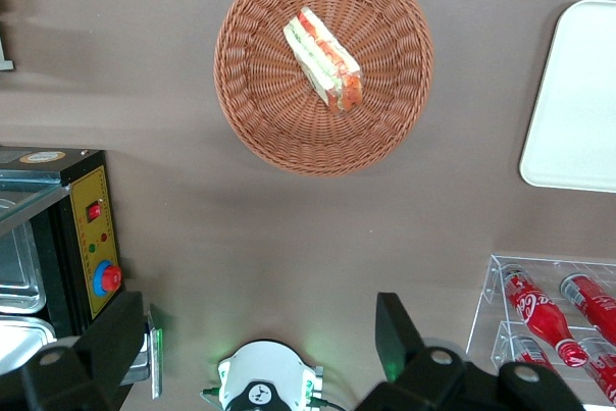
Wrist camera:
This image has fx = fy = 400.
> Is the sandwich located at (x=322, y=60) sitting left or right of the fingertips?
Hmm, right.
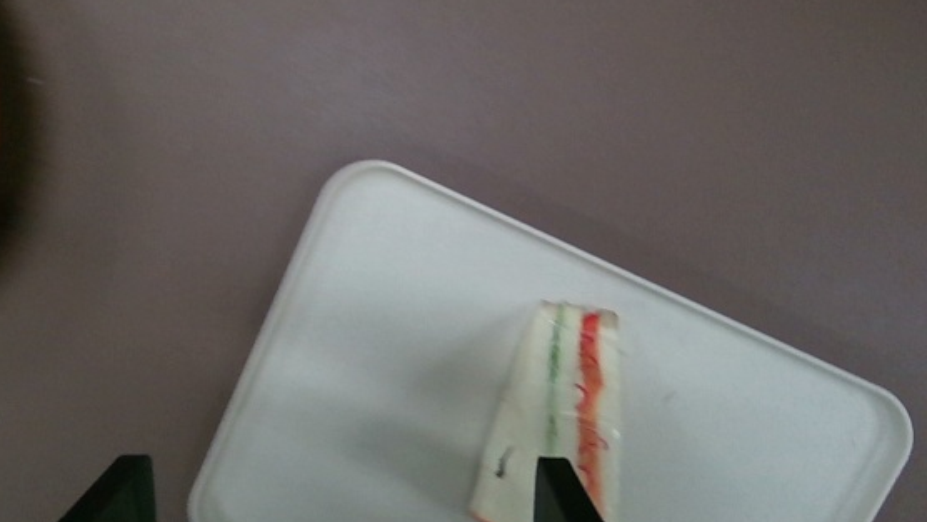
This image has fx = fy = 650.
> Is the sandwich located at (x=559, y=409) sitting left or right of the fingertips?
Hmm, right.
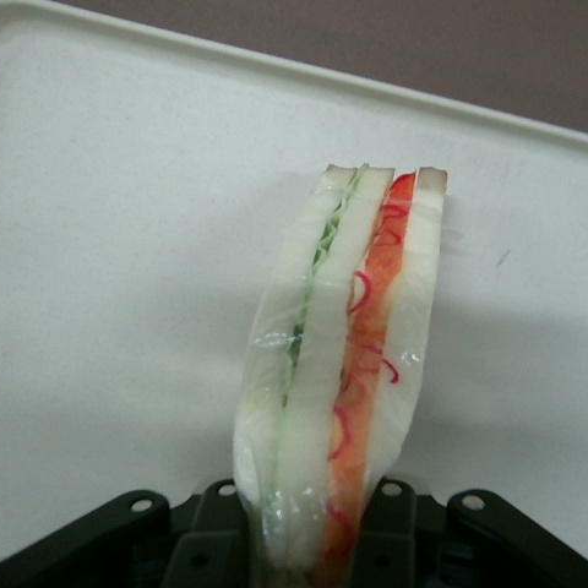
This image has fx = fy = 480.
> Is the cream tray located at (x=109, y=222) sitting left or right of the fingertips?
Hmm, left.
